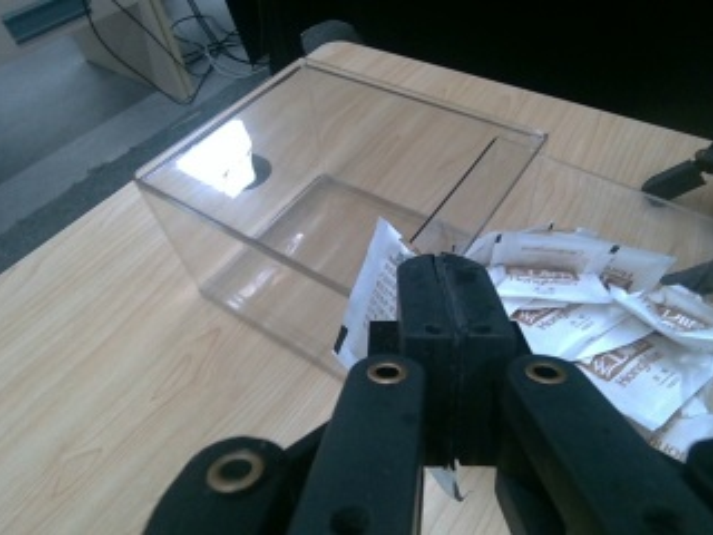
- Which is the far one, the surface at <384, 199> or the surface at <99, 90>?
- The surface at <99, 90>.
- How much farther than the surface at <598, 351> is the surface at <21, 426> from the camera?
- 74 mm.
- Measured from the camera, is the surface at <228, 72> farther than the surface at <571, 393>? Yes or no?
- Yes.
- Give the depth of the surface at <261, 72> relative to the camera.
- 1728 mm.
- what's the real distance the surface at <598, 351> to the surface at <228, 72>
- 1771 mm.
